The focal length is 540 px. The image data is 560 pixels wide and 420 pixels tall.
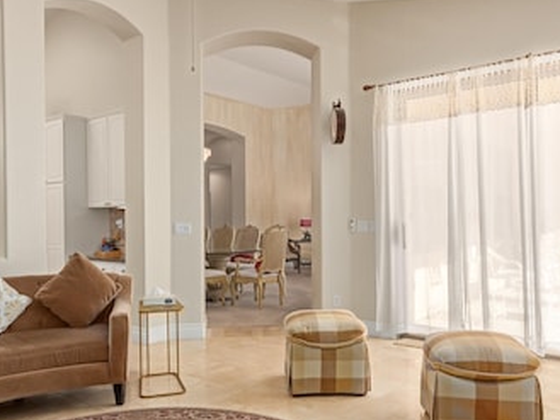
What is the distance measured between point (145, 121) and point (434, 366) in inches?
131

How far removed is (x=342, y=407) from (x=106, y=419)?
142 centimetres

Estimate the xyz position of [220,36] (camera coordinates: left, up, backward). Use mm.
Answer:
(574, 1671, -5222)

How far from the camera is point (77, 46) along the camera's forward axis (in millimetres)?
6795

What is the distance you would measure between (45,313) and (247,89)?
7217mm

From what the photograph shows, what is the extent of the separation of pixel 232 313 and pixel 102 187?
2155mm

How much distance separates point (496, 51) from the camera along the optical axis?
15.1ft

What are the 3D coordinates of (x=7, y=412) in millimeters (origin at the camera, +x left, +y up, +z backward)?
(1681, -1252, -3286)

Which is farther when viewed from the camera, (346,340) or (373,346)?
(373,346)

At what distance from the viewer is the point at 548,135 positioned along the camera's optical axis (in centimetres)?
426

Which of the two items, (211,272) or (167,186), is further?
(211,272)

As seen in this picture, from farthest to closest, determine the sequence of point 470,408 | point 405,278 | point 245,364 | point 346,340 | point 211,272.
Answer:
point 211,272 → point 405,278 → point 245,364 → point 346,340 → point 470,408

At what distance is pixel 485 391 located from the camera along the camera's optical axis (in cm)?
274

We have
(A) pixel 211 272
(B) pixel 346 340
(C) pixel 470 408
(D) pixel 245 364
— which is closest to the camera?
(C) pixel 470 408

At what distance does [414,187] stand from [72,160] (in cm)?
383

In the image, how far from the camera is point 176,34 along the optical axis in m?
5.21

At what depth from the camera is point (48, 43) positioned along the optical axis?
7255 millimetres

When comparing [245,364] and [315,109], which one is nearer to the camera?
[245,364]

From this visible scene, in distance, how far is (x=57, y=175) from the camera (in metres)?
6.19

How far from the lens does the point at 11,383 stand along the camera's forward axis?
3.04 metres

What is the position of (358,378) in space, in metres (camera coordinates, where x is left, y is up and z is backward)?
(-0.52, -1.11, -3.51)

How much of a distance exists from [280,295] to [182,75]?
3.51 metres

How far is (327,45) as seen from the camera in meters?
5.41
